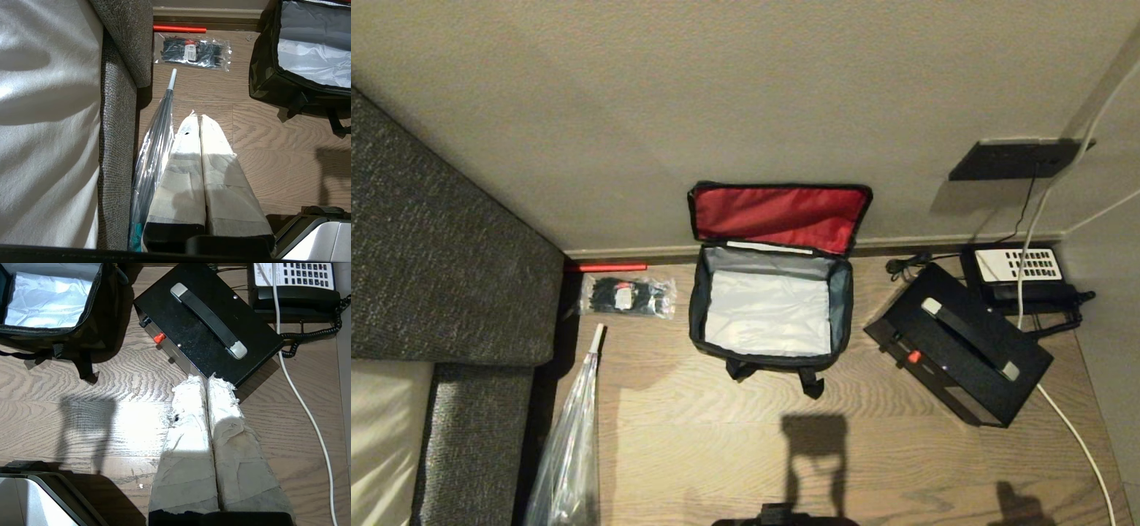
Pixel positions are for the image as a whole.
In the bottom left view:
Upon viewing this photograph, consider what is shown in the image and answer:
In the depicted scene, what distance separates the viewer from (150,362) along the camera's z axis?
26.72 inches

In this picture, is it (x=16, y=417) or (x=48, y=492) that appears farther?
(x=16, y=417)

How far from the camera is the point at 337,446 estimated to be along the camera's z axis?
62.9 centimetres

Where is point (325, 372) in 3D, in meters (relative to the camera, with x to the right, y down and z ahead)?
(0.376, -0.055, 0.657)

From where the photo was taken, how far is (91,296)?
0.533 meters

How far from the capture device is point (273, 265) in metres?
0.612

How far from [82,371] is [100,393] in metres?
0.069

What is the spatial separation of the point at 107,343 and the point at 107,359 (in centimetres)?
5.6

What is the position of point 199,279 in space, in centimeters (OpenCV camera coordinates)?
(5.1, -24.1, 55.9)

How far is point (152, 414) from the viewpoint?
651mm

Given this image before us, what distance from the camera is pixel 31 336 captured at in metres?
0.525

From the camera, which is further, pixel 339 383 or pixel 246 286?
pixel 246 286

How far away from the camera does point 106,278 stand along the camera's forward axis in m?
0.560

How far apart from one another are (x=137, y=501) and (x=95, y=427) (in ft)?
0.668

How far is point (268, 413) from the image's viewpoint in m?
0.641

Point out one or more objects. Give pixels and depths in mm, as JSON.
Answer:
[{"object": "case", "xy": [181, 334], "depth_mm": 532}, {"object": "bag", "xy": [98, 330], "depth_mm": 580}]

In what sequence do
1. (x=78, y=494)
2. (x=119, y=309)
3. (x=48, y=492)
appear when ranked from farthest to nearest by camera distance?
(x=119, y=309) > (x=78, y=494) > (x=48, y=492)

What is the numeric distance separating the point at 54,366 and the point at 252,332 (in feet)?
1.604
